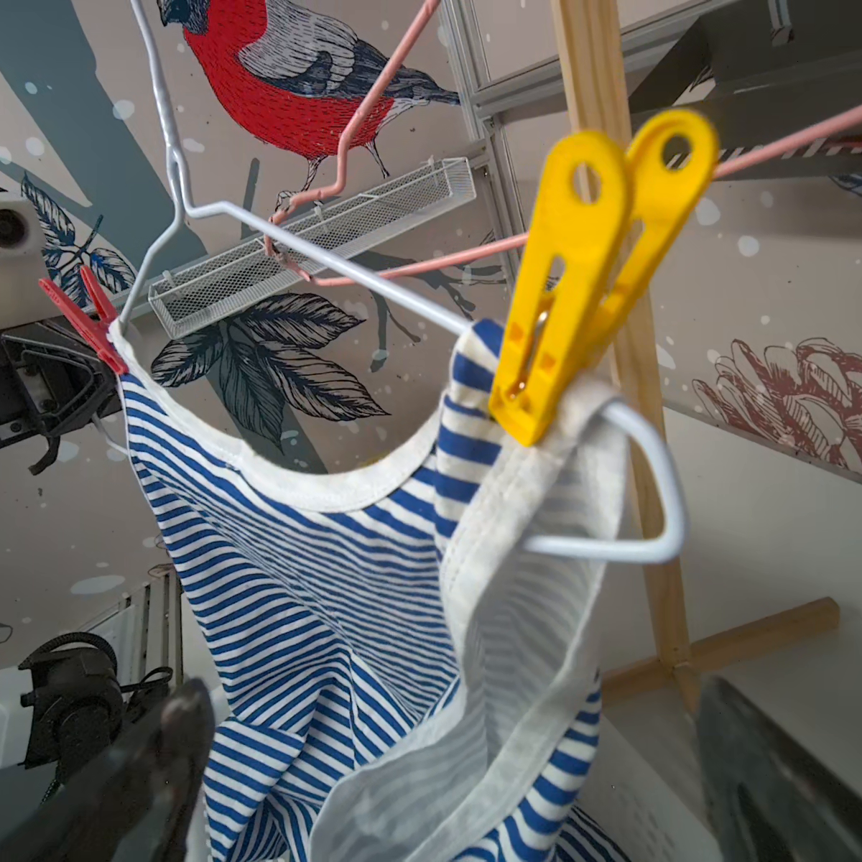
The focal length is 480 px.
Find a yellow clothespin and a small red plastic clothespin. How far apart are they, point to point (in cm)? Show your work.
Yellow clothespin: at (588, 312), depth ≈ 7.6 cm
Small red plastic clothespin: at (90, 327), depth ≈ 26.4 cm
Difference across the image ≈ 22.1 cm
Depth difference = 26.4 − 7.6 = 18.8 cm
Total distance = √(difference across the image² + depth difference²) = √(22.1² + 18.8²) = 29.0 cm
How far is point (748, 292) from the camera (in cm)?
56.5
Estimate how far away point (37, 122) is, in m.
0.55
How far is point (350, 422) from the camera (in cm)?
84.4
